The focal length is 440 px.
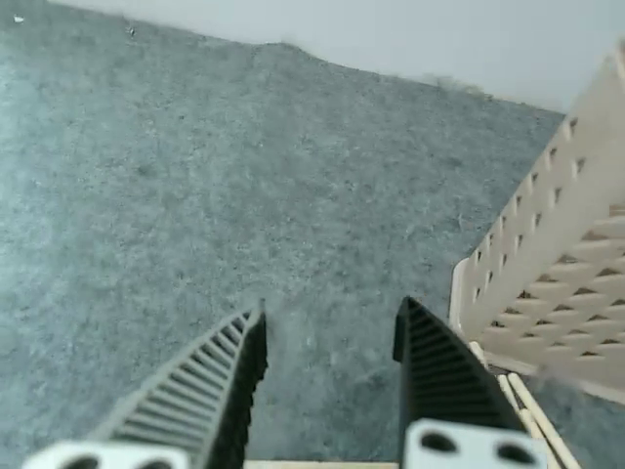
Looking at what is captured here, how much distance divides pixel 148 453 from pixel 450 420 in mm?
53

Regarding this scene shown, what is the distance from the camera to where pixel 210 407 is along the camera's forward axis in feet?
0.282

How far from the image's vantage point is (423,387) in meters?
0.092

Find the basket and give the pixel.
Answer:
[547, 282]

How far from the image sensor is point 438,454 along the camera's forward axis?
0.233ft

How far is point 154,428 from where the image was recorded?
81 millimetres

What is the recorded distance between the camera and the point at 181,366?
9.6 cm

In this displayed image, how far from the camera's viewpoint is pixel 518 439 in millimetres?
73

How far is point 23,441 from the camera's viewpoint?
175mm

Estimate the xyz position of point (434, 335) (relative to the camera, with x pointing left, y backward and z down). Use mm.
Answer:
(-31, -109, 25)

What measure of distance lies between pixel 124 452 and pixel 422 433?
0.049 meters

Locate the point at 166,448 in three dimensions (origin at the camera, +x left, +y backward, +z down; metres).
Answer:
(0.023, -0.074, 0.036)

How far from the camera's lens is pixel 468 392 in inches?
3.51

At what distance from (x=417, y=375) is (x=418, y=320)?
0.90 inches
